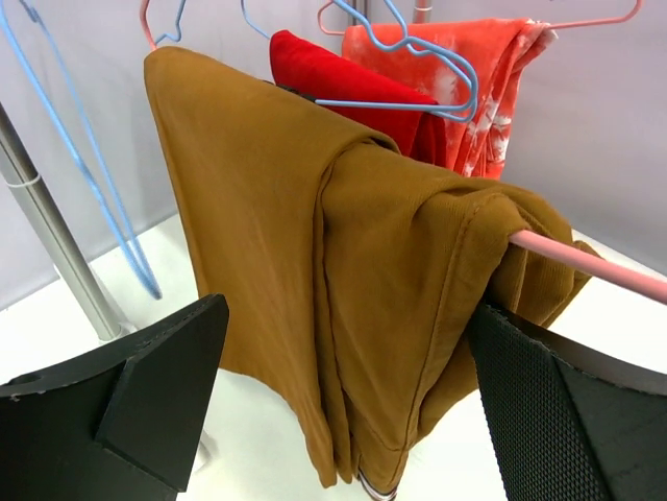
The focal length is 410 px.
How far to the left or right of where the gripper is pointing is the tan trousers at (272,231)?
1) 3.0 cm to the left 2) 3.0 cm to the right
1)
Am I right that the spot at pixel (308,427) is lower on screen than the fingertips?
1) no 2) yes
2)
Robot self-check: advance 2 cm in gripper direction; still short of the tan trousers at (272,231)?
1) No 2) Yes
2)
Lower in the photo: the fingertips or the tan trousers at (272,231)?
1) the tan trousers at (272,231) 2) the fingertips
2)
